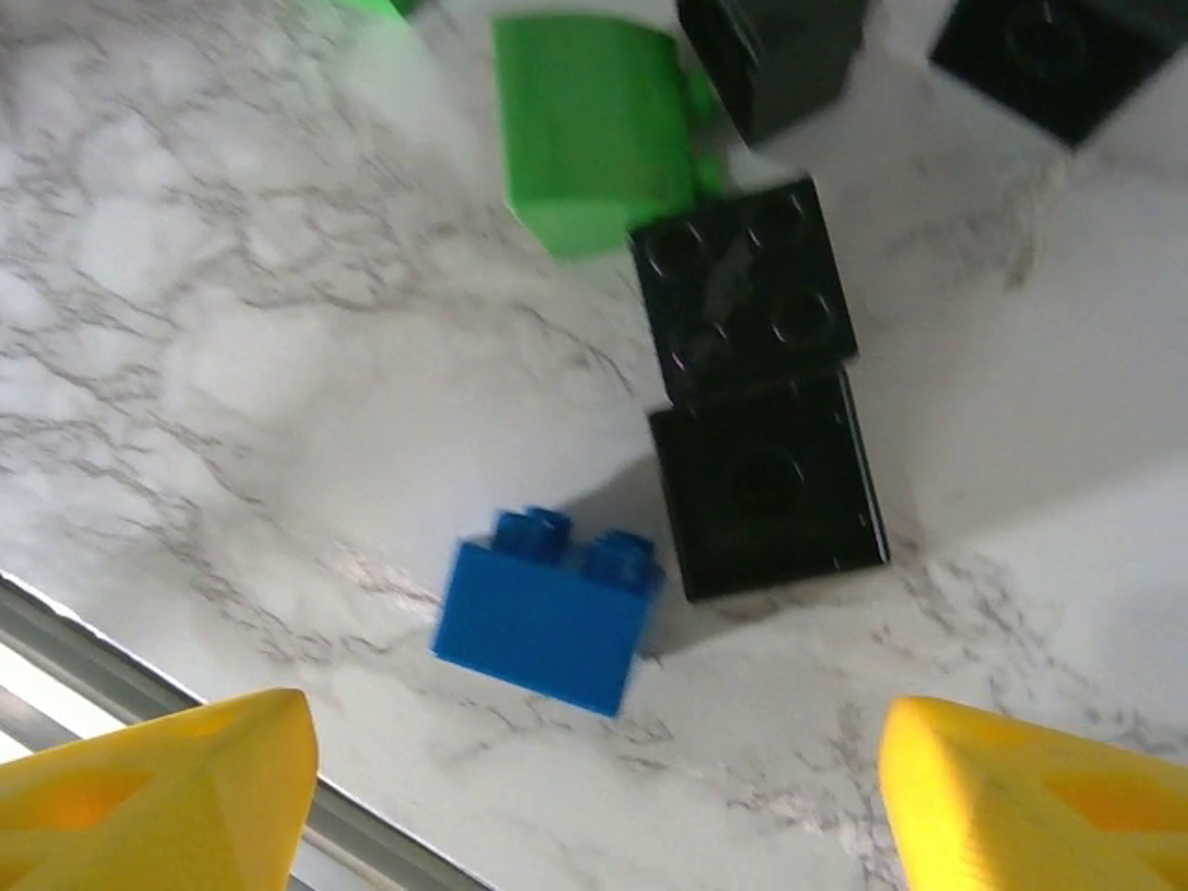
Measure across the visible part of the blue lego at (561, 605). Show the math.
Physical size ≈ 3.1 cm
Edges: (454, 568), (642, 633)
Apparent size = √((642 - 454)² + (633 - 568)²) = 199 px
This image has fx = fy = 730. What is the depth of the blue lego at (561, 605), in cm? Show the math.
Distance from the camera = focal length × physical size / apparent size = 730 × 3.1 / 199 = 11.4 cm
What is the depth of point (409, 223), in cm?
15.1
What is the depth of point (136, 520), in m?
0.162
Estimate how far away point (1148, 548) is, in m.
0.124
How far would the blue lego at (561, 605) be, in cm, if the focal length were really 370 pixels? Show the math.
Distance from the camera = focal length × physical size / apparent size = 370 × 3.1 / 199 = 5.8 cm
